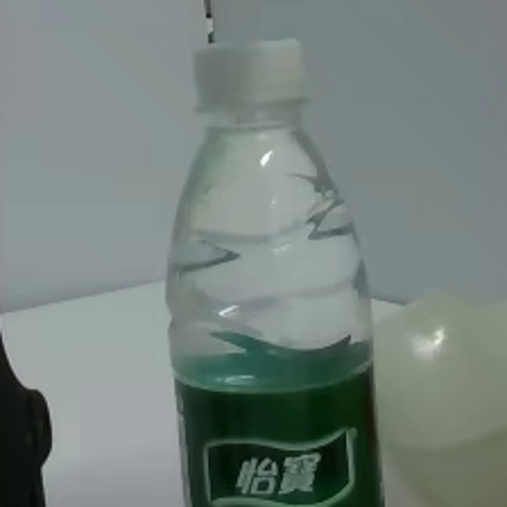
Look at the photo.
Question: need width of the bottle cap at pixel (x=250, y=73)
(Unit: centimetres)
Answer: 1.7 centimetres or so.

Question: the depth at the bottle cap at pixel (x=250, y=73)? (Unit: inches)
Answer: Depth: 15.2 inches.

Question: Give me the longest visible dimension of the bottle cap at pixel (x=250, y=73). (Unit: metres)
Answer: My estimate is 0.031 metres.

